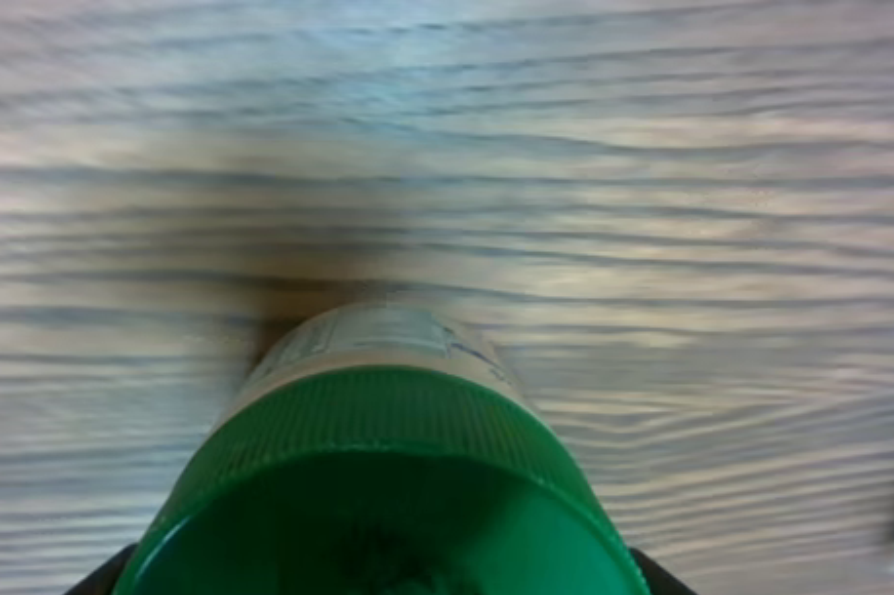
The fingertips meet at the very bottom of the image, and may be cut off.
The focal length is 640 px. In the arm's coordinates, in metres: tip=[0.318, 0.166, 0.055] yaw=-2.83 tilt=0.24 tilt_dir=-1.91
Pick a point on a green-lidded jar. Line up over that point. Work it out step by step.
Green-lidded jar: pixel (381, 562)
Spot straight below the gripper: (357, 430)
Gap right in the image ≈ -0.006 m (as if seen from straight overhead; perspective puts the point's pixel right of the landing spot)
Gap up in the image ≈ 0.019 m (as if seen from straight overhead; perspective puts the point's pixel below the landing spot)
Image right, in the arm's axes = (cos(yaw), sin(yaw)) = (cos(-2.83), sin(-2.83)) = (-0.952, -0.307)
Image up, in the arm's axes = (-sin(yaw), cos(yaw)) = (0.307, -0.952)
Move = gap right × image right + gap up × image up = -0.006 × (-0.952, -0.307) + 0.019 × (0.307, -0.952) = (0.012, -0.016) m
Target = tip + move = (0.318, 0.166) + (0.012, -0.016) = (0.330, 0.150) m
Distance to move = √(0.012² + (-0.016)²) = 0.02000 m
Lined up already (within 0.02 m)? 0.02000 ≥ 0.02, so no
